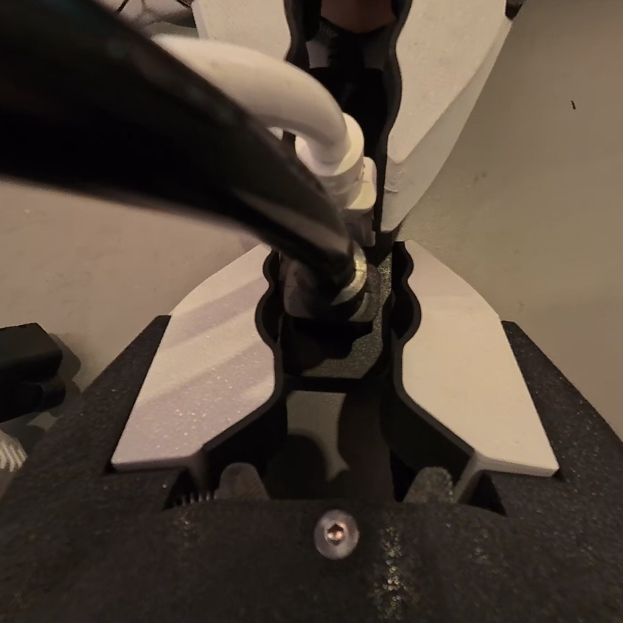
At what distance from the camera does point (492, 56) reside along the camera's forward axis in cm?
7.7

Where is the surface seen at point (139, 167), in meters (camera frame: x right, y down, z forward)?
(-0.016, -0.014, 0.035)

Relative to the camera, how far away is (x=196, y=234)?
155 mm

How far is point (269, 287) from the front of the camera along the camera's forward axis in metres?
0.103

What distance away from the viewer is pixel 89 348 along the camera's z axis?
0.151 m

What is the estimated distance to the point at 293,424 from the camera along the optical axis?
0.141m

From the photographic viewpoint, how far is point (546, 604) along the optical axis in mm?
46

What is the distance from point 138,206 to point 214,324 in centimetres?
5.4

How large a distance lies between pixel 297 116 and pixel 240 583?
62 mm

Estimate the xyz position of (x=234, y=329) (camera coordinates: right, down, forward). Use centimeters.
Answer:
(-1.8, 0.3, 9.0)

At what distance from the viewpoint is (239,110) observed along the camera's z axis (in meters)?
0.041

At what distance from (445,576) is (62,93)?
6.4 cm

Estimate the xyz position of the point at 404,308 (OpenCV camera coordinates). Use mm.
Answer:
(26, -2, 102)

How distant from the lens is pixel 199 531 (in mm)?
54

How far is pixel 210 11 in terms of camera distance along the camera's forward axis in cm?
8.2

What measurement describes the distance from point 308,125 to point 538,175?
14.0 centimetres
